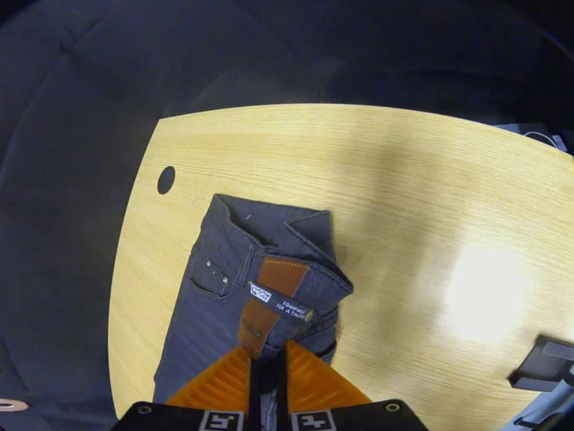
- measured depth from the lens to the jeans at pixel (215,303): 0.27 m
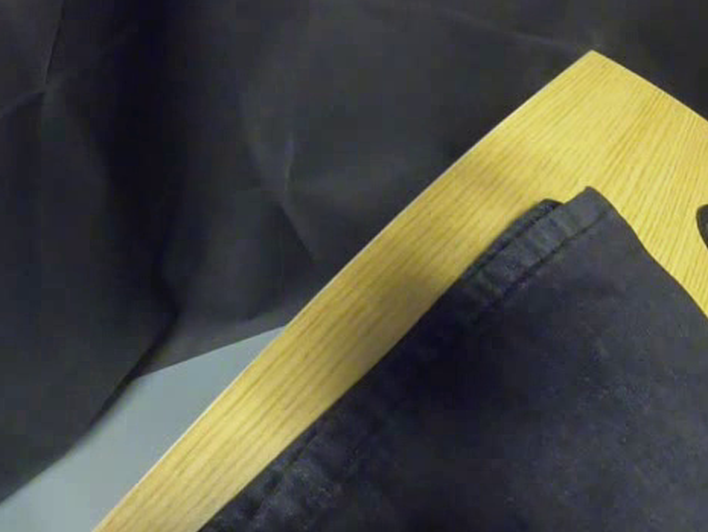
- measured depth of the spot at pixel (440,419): 0.13 m
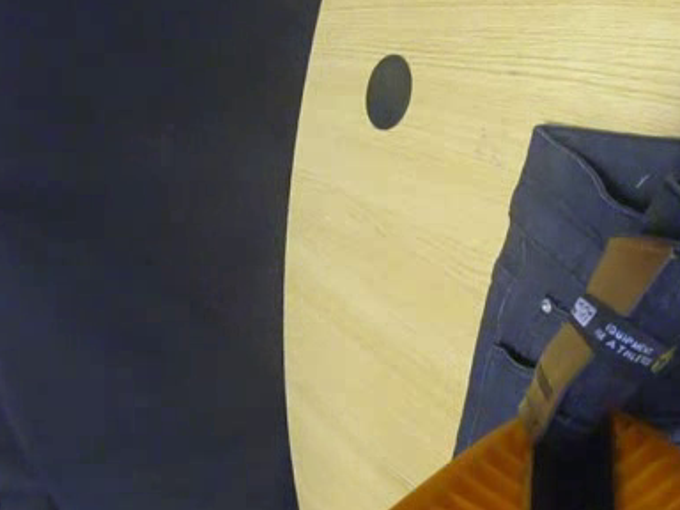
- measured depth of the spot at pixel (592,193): 0.23 m
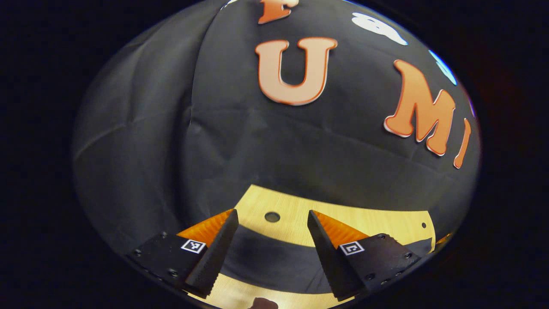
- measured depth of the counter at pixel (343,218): 0.45 m
